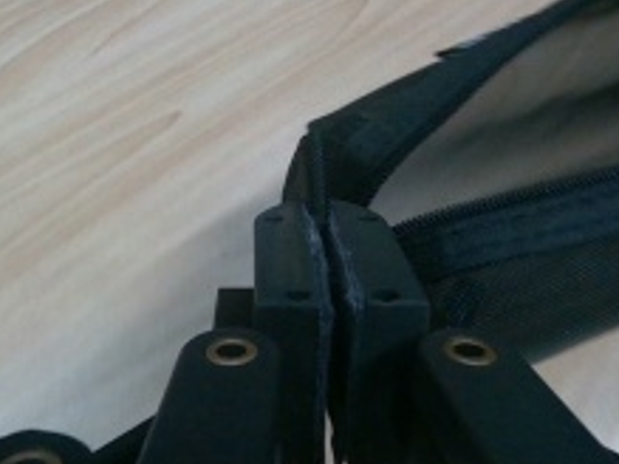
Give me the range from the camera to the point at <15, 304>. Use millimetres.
180 mm
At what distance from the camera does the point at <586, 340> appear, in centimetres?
17.7 cm
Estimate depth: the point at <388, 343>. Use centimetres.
8.2 cm
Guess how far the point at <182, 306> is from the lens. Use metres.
0.183 m
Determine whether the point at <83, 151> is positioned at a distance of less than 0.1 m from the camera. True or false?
false
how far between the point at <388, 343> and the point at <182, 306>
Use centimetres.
11.3 cm
